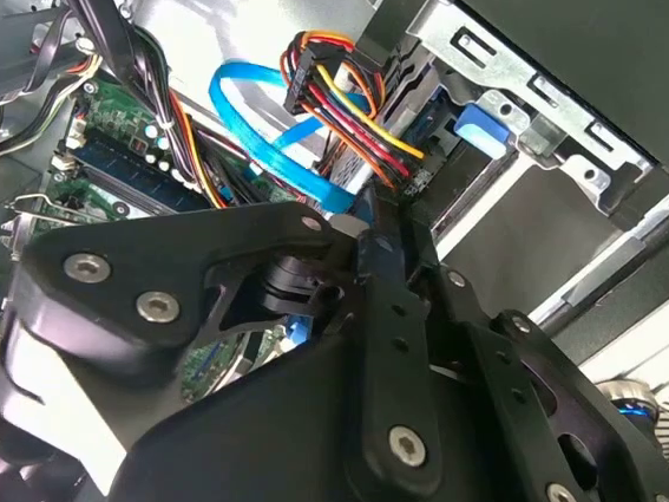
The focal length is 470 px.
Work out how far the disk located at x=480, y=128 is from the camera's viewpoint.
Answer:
13.9 centimetres
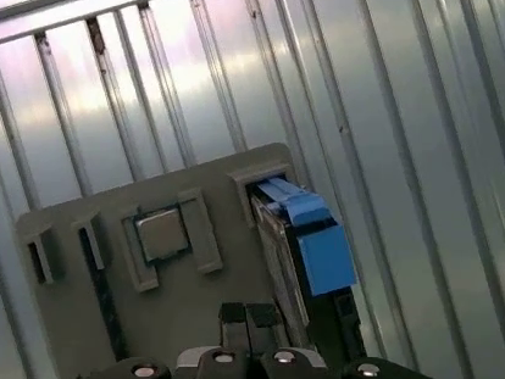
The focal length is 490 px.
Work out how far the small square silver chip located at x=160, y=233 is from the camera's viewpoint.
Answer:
34.5 centimetres
